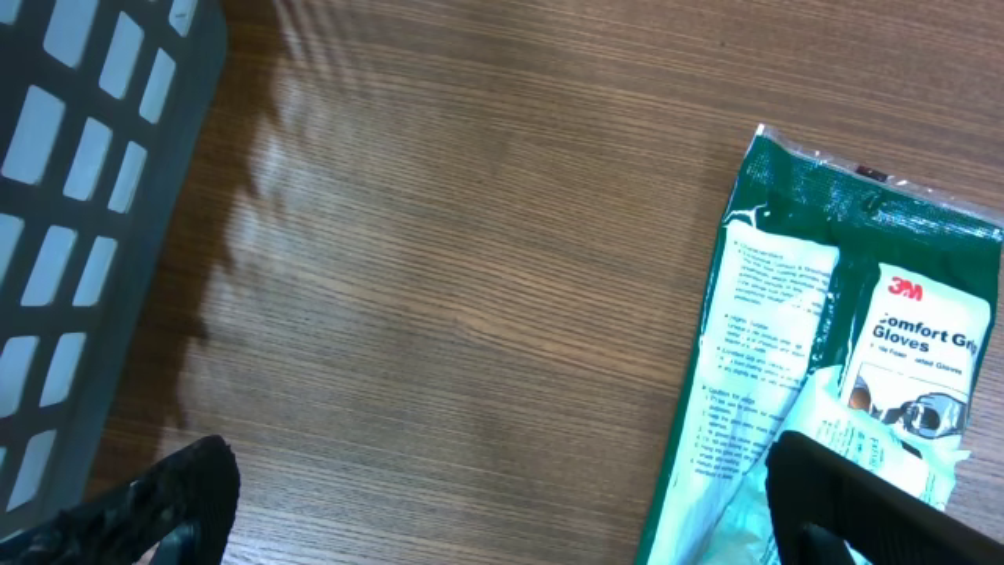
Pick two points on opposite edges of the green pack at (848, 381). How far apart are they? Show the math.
Real size: about 12.7 cm
Endpoints: (695, 343), (969, 412)
Apparent size = sqrt((969 - 695)^2 + (412 - 343)^2) = 283 px
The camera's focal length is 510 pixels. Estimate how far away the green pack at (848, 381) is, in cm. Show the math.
Distance from the camera = focal length * real size / apparent size = 510 * 12.7 / 283 = 22.9 cm
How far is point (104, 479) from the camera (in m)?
0.230
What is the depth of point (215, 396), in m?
0.234
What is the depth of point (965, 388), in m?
0.226
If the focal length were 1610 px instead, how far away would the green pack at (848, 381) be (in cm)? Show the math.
Distance from the camera = focal length * real size / apparent size = 1610 * 12.7 / 283 = 72.3 cm
